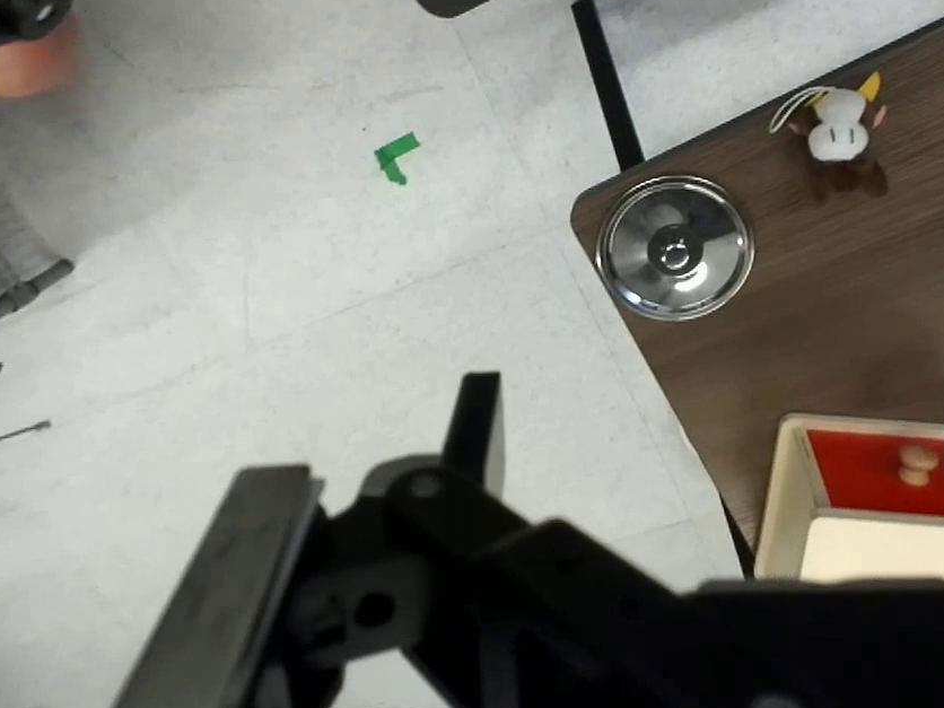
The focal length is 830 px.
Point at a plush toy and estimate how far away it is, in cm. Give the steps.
Pixel: (829, 114)
Edges: (822, 87), (841, 191)
Size in the image = sqrt((841 - 822)^2 + (191 - 87)^2) = 106 px
Physical size: about 6.1 cm
Distance from the camera = focal length * physical size / size in the image = 830 * 6.1 / 106 = 47.8 cm
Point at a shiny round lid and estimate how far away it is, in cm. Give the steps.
Pixel: (673, 244)
Edges: (622, 301), (726, 197)
Size in the image = sqrt((726 - 622)^2 + (301 - 197)^2) = 147 px
Physical size: about 9.7 cm
Distance from the camera = focal length * physical size / size in the image = 830 * 9.7 / 147 = 54.8 cm
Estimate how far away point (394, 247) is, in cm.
136.6
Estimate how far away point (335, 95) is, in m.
1.250
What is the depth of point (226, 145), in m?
1.300
